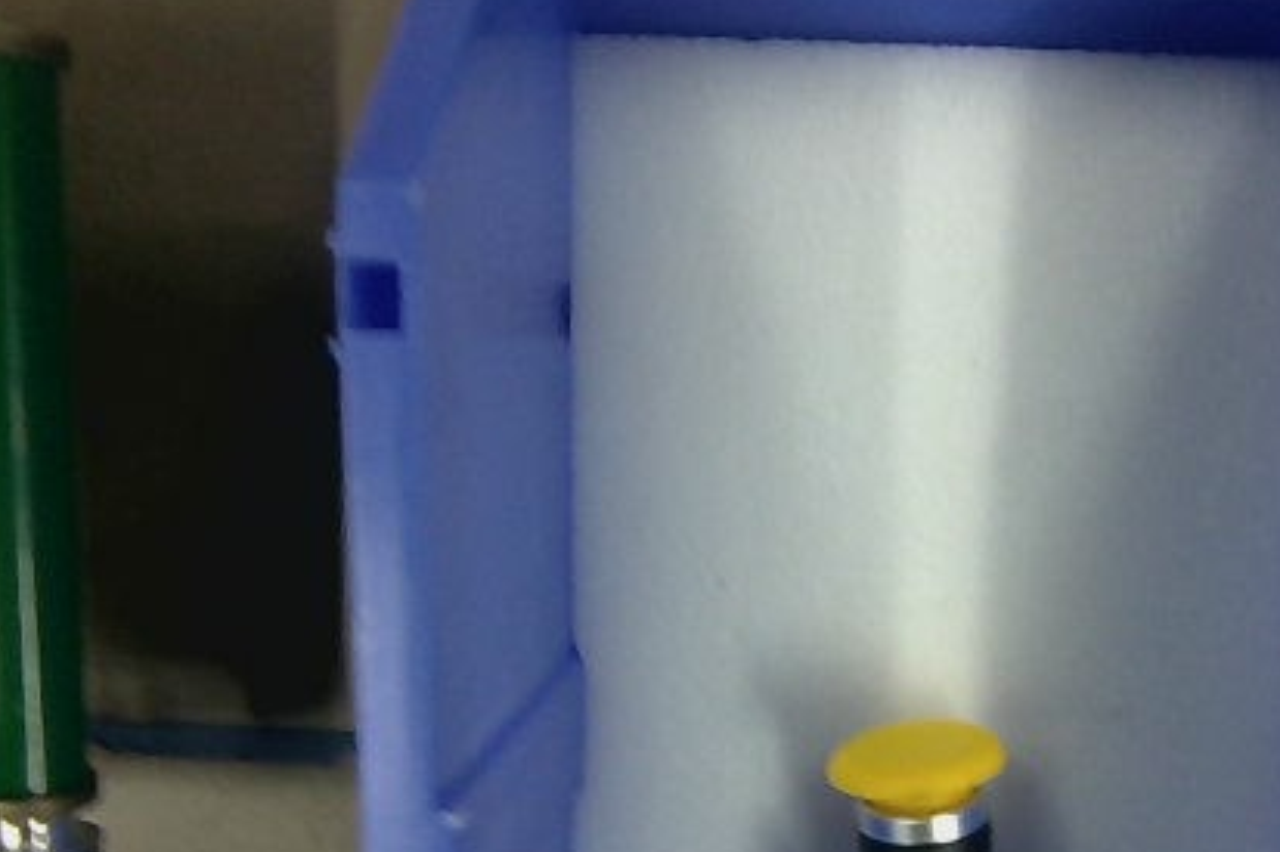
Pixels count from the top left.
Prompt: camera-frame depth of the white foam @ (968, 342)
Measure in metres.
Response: It's roughly 0.334 metres from the lens.

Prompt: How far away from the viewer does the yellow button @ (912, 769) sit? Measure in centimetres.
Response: It's 33.2 centimetres away.

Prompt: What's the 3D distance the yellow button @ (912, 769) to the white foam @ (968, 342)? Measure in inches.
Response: That's roughly 4.0 inches.

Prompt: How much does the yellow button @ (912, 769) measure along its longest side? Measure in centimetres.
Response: 4.1 centimetres or so.

